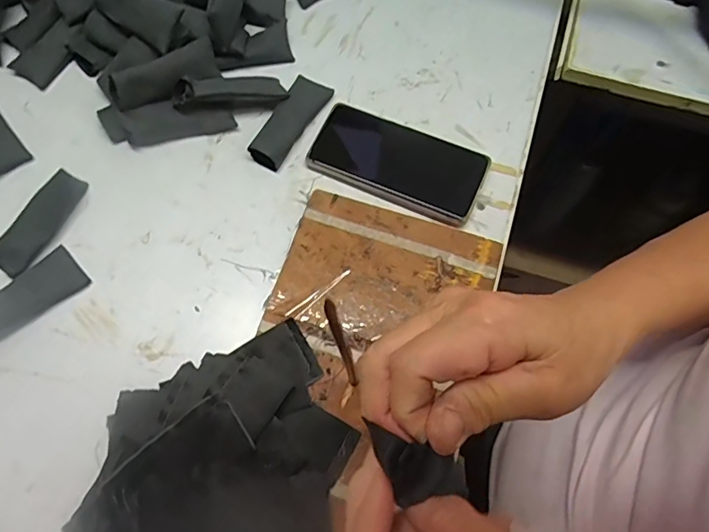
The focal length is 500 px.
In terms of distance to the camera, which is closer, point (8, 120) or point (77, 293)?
point (77, 293)

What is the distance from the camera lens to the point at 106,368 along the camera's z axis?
408 millimetres

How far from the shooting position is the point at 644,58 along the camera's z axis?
510 mm

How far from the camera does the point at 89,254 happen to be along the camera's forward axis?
17.48 inches

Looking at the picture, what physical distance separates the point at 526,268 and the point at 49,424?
2.919 feet

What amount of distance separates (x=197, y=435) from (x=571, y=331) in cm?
27.3

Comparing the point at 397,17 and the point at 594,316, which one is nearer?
the point at 594,316

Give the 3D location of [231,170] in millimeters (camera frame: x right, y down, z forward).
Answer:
(-118, -91, 475)

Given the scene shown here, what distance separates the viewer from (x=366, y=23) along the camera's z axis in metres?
0.532

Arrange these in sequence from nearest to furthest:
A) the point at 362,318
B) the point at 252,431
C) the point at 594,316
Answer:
the point at 594,316 → the point at 252,431 → the point at 362,318

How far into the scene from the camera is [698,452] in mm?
239

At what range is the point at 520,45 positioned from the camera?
20.36 inches

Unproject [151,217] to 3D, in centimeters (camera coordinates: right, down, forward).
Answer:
(-18.7, -4.5, 45.8)

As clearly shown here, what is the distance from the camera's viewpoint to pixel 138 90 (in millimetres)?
452

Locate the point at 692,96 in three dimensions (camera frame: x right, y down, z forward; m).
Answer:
(0.334, -0.167, 0.493)

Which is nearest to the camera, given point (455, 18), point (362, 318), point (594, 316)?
point (594, 316)

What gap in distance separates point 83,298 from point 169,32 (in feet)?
0.826

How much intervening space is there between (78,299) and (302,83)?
29.2 centimetres

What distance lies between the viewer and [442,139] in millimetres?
474

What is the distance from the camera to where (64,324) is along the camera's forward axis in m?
0.420

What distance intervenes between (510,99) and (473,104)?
3.8cm

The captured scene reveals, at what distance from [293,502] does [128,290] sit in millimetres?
229

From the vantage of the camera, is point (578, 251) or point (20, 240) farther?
point (578, 251)
